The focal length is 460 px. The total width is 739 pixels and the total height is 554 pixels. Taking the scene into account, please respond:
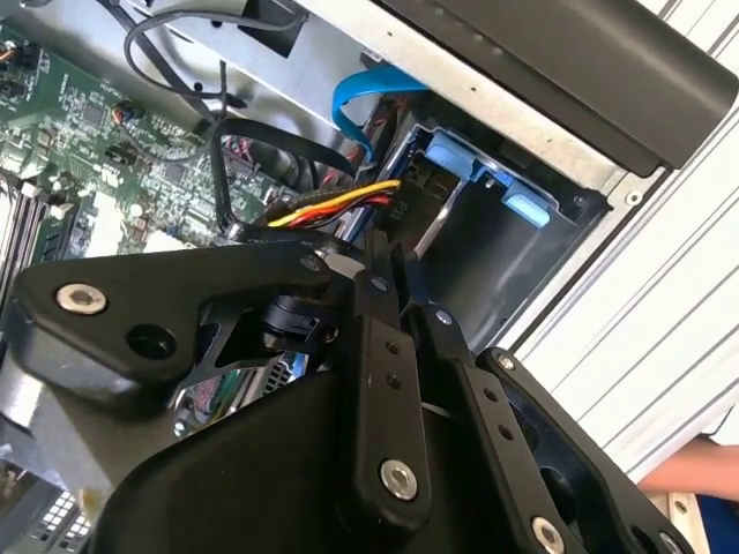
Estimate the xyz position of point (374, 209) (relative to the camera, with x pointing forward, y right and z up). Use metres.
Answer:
(0.167, 0.002, 0.024)

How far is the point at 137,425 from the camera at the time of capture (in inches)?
2.67

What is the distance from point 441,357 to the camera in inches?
4.06

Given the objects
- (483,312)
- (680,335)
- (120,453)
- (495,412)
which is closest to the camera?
(120,453)

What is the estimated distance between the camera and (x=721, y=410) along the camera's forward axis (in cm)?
38.6

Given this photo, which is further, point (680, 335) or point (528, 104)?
point (680, 335)

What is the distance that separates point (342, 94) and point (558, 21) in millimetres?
68

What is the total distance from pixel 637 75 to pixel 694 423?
38.3 cm

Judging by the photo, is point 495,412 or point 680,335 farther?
point 680,335

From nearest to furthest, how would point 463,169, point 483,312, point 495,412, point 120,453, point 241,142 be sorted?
1. point 120,453
2. point 495,412
3. point 463,169
4. point 483,312
5. point 241,142

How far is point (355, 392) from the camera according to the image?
78mm

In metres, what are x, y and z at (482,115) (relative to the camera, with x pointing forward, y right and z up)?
(0.134, 0.033, 0.047)

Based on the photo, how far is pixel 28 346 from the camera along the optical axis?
6.5 centimetres

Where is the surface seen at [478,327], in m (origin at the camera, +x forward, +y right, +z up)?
(0.198, 0.048, -0.022)

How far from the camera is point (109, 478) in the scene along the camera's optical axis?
2.37 inches

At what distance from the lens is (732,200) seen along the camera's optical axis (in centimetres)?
30.8

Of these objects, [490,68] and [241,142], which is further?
[241,142]

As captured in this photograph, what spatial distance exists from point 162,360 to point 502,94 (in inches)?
4.51

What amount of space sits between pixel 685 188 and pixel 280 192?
274 mm

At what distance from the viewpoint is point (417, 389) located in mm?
84

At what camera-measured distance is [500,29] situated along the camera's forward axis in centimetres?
12.4

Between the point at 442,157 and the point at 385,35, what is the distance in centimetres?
4.1

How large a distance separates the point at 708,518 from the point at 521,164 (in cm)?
61.9
